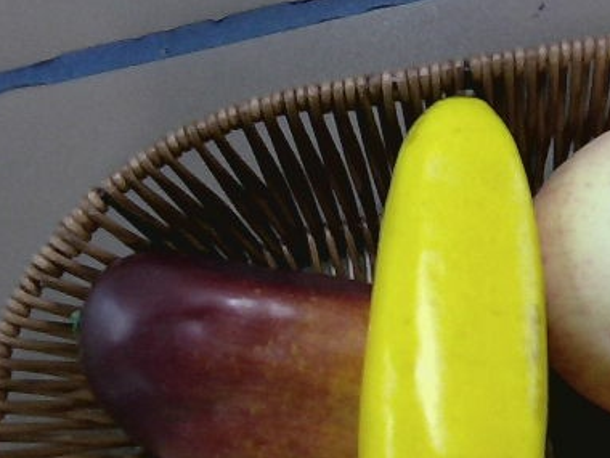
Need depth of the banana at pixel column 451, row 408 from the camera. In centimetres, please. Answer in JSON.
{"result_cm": 14}

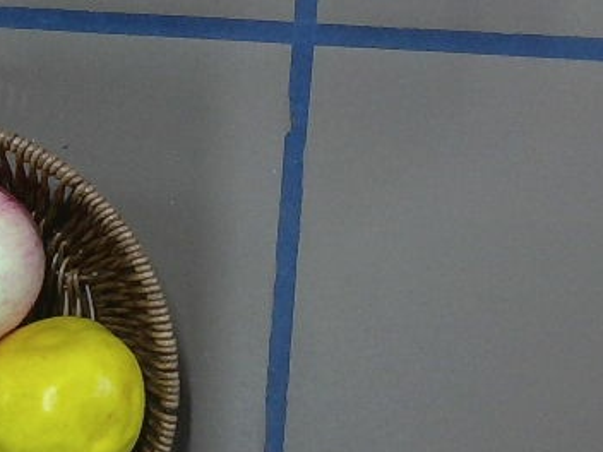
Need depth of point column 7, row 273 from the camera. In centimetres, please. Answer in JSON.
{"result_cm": 31}

